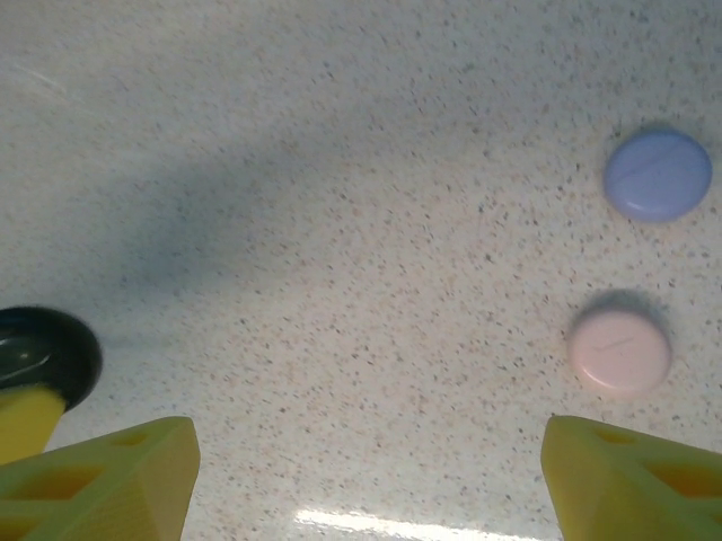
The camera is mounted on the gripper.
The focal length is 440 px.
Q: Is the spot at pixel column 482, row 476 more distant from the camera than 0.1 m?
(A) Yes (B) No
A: A
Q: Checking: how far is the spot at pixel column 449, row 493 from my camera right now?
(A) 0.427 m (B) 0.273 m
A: B
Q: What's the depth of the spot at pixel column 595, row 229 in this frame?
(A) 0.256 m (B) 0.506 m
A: A
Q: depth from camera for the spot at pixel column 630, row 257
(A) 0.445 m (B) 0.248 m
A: B
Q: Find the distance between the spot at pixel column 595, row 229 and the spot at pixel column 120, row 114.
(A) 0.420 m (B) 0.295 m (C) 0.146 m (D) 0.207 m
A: A
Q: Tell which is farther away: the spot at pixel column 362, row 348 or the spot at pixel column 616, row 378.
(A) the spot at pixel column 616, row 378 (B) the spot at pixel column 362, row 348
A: B
